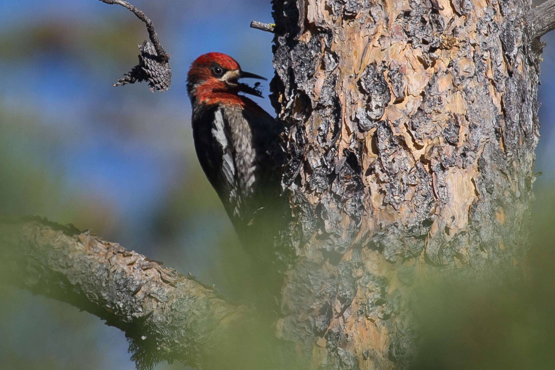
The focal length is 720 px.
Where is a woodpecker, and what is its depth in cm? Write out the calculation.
Position in the image: (234, 138)
Endpoints: (210, 54), (258, 223)
Size in pixels = sqrt((258 - 210)**2 + (223 - 54)**2) = 176 px
Actual size ~ 15.0 cm
Distance from the camera = focal length * actual size / size in pixels = 720 * 15.0 / 176 = 61.4 cm
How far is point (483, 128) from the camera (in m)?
0.416
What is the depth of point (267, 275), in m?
0.406
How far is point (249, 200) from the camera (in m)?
0.611
